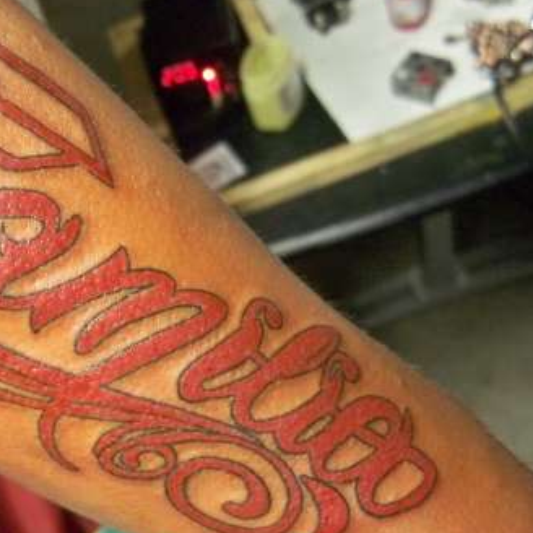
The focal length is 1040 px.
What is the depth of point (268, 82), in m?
0.913
